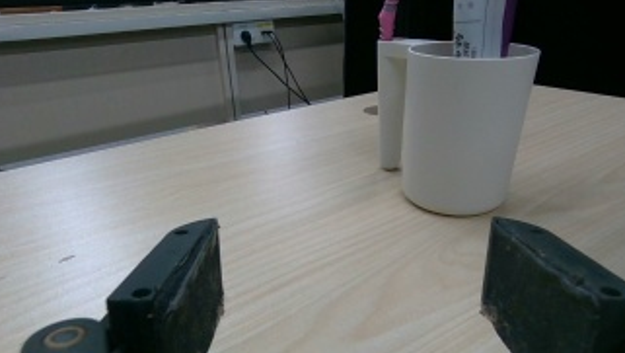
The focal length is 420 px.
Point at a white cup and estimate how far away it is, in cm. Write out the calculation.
Pixel: (466, 117)
Edge pixels: (460, 216), (472, 58)
Apparent size = sqrt((472 - 460)^2 + (216 - 58)^2) = 158 px
Actual size ≈ 9.6 cm
Depth = focal length * actual size / apparent size = 420 * 9.6 / 158 = 25.5 cm
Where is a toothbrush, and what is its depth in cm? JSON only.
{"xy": [392, 10], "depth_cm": 29.3}
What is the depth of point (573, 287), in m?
0.072
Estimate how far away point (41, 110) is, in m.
1.409
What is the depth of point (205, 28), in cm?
158.2
